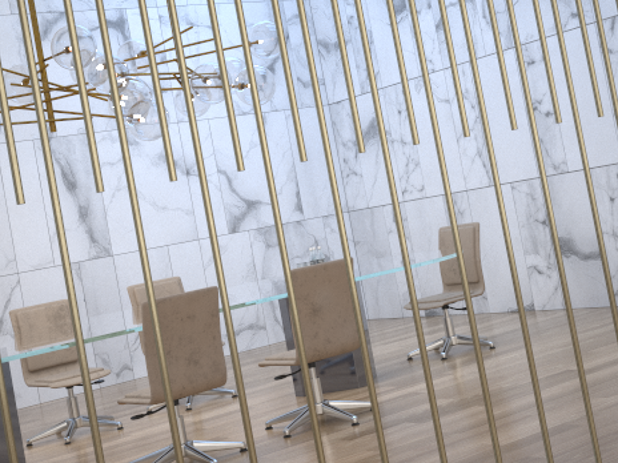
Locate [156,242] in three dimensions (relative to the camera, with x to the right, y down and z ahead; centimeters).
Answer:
(-156, 11, 1210)

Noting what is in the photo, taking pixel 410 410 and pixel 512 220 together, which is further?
pixel 512 220

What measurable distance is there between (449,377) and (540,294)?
3222 millimetres

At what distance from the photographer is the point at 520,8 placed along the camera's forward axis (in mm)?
10920

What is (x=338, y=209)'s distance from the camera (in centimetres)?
383

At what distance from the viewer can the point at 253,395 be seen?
9216 mm

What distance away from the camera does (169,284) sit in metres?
9.73

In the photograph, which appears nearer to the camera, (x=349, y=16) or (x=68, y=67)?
(x=68, y=67)

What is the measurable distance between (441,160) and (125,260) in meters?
8.14

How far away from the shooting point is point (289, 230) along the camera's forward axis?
1305 centimetres

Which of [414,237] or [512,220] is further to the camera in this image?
[414,237]

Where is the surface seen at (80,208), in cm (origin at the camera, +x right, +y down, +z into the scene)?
(-226, -23, 1166)

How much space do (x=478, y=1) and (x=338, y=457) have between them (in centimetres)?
620

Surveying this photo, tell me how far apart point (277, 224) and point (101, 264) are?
8293 millimetres

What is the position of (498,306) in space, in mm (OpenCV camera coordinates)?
(1882, 741, 11805)

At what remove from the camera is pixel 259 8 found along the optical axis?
13.1m

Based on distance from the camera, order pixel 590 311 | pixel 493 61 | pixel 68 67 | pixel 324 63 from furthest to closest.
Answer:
pixel 324 63 > pixel 493 61 > pixel 590 311 > pixel 68 67

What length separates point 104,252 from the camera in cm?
1177

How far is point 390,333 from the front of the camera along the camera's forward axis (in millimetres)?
11766

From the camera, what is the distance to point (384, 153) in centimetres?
396

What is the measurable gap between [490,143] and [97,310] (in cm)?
800

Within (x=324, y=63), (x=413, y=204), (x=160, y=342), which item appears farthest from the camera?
(x=324, y=63)

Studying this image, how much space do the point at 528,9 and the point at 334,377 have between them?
13.8ft
